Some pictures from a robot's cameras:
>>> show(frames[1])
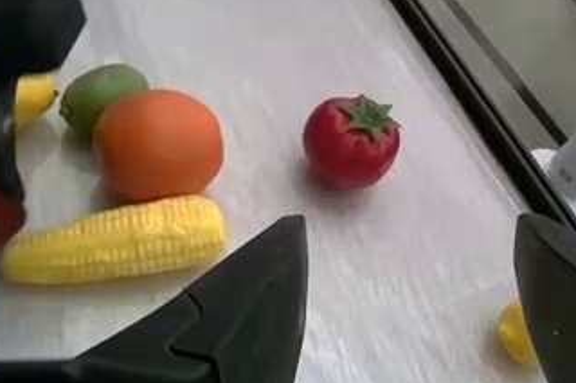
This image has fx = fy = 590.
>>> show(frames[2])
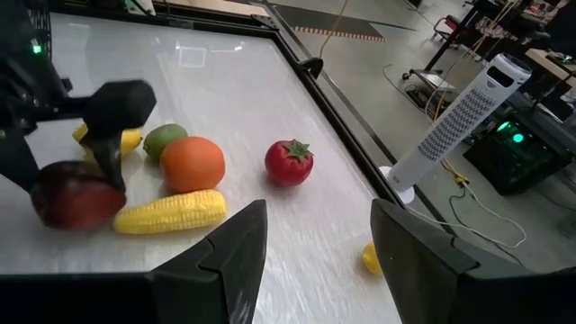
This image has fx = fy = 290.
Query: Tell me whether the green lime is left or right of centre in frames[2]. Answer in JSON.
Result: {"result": "left"}
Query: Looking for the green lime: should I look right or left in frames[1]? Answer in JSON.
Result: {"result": "left"}
